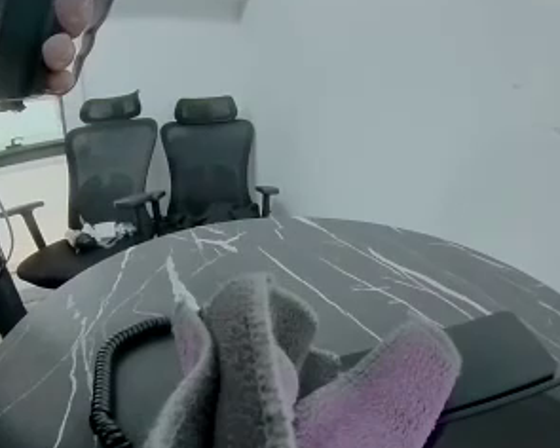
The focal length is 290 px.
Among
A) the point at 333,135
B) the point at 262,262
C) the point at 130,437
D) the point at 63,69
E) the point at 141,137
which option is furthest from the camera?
the point at 141,137

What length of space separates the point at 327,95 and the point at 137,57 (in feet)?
3.68

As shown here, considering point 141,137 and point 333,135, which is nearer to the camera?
point 333,135

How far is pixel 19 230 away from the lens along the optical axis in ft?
4.57

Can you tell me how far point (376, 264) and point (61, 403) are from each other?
1.360 feet

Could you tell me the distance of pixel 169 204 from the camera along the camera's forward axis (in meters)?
1.54

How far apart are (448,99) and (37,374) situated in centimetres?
97.3

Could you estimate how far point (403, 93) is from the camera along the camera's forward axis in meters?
0.85

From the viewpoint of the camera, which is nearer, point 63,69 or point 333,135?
point 63,69

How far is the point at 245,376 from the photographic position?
79mm

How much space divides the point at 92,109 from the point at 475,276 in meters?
1.68

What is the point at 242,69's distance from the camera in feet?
5.67

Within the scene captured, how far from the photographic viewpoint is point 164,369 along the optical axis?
0.19 metres

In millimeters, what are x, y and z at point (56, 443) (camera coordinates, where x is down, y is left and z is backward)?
(131, 141, -110)

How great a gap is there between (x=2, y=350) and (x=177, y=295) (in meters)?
0.20

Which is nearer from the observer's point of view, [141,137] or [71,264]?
[71,264]

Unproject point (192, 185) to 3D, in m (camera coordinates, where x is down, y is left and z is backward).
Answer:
(-0.228, 0.473, -1.570)

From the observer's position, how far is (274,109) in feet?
4.91

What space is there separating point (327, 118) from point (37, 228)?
53.47 inches

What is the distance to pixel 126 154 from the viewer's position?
4.316ft

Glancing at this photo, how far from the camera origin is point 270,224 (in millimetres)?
577

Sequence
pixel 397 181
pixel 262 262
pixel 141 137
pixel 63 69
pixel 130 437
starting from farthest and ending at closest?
1. pixel 141 137
2. pixel 397 181
3. pixel 262 262
4. pixel 63 69
5. pixel 130 437

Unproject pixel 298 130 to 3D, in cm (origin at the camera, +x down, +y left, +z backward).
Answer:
(-42.7, -8.9, -134.3)
